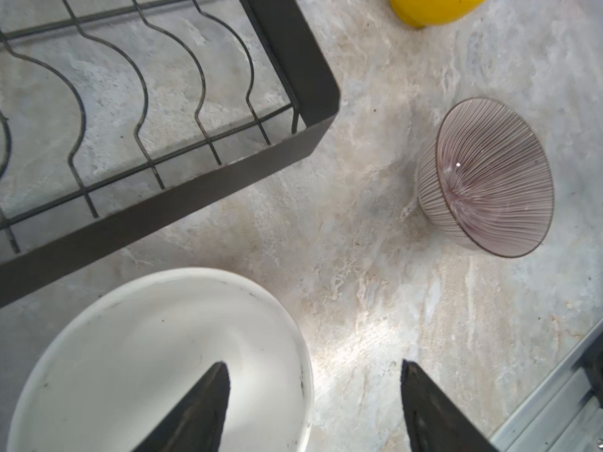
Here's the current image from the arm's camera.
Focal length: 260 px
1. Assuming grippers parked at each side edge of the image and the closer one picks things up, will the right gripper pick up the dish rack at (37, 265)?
No.
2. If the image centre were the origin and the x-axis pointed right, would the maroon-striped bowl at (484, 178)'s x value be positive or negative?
Positive.
